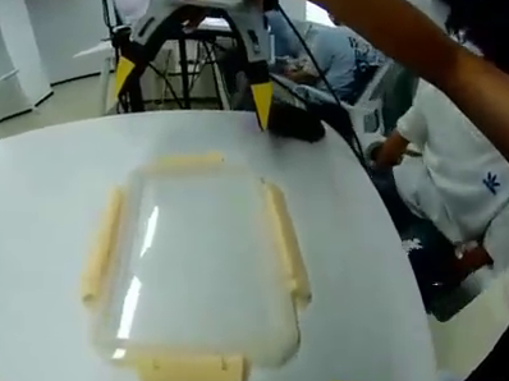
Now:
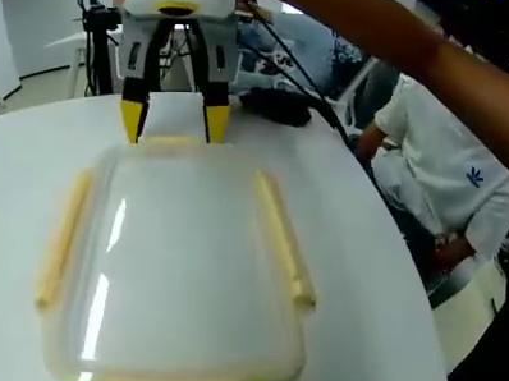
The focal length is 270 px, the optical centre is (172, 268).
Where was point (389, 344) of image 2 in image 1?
[380, 336]
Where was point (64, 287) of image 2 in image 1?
[106, 283]
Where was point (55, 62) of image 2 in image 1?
[85, 69]
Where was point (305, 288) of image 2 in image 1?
[301, 284]
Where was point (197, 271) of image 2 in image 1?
[214, 271]
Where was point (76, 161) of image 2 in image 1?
[112, 177]
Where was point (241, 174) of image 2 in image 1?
[254, 188]
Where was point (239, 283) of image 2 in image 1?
[248, 281]
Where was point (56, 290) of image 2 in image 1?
[100, 287]
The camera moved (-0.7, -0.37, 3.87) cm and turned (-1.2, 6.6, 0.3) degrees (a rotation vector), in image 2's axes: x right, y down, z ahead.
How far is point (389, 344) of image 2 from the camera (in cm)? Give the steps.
Match in image 1: (380, 336)
Lens distortion: too large to triangulate
Estimated depth: about 12.8 cm
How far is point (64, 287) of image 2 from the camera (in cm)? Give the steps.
Match in image 1: (106, 283)
Lens distortion: too large to triangulate
Estimated depth: about 15.2 cm
